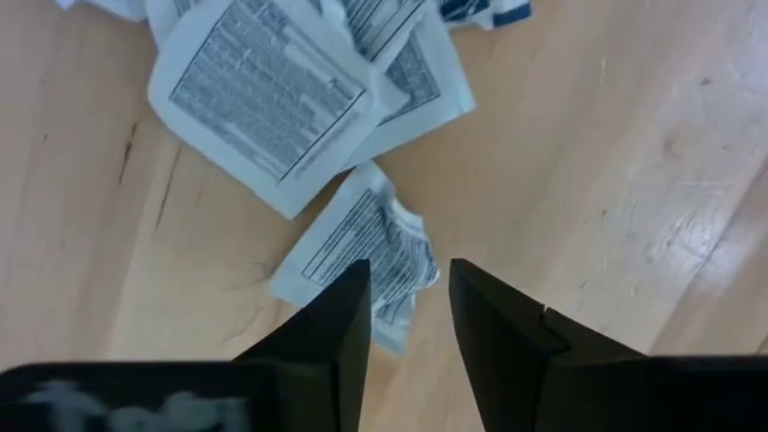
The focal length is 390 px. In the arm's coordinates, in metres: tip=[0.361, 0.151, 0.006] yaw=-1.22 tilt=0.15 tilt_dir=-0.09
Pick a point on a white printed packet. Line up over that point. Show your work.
White printed packet: pixel (364, 228)
Going straight down, the gripper lands at: (414, 268)
Gap right in the image: about -0.014 m
Gap up in the image: about 0.014 m
Image right, in the arm's axes = (cos(yaw), sin(yaw)) = (cos(-1.22), sin(-1.22)) = (0.344, -0.939)
Image up, in the arm's axes = (-sin(yaw), cos(yaw)) = (0.939, 0.344)
Move = gap right * image right + gap up * image up = -0.014 * (0.344, -0.939) + 0.014 * (0.939, 0.344) = (0.008, 0.018) m
Goal = tip + move = (0.361, 0.151) + (0.008, 0.018) = (0.369, 0.169) m
Distance to move = sqrt(0.008^2 + 0.018^2) = 0.01970 m
Already lined up (within 0.02 m)? 0.01970 < 0.02, so yes
